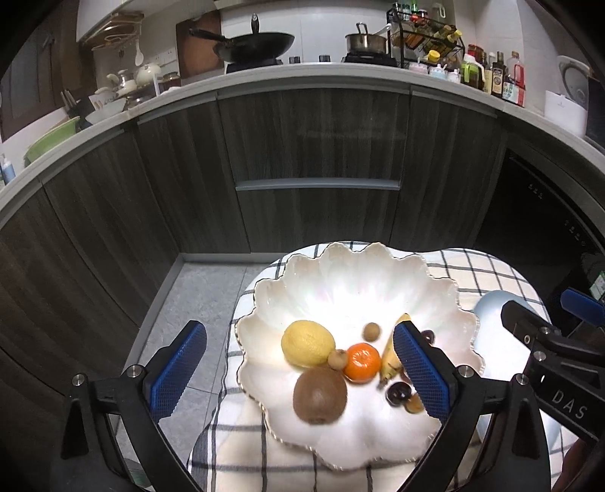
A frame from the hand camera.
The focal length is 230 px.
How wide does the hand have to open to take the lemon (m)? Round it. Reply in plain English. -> I'd estimate 0.06m.
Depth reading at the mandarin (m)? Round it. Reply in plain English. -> It's 0.23m away.
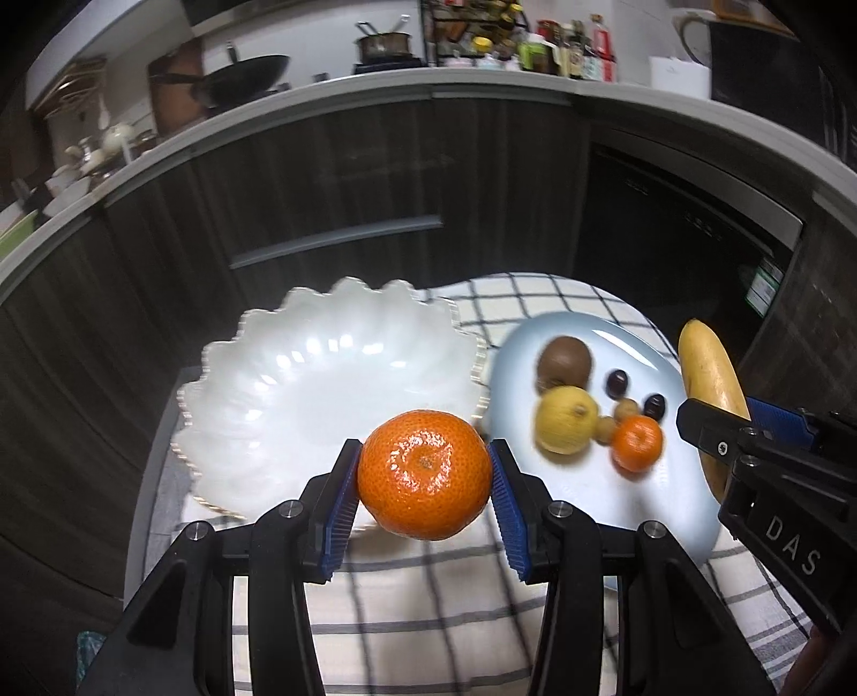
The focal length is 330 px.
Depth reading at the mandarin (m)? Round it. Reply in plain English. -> It's 0.09m away.
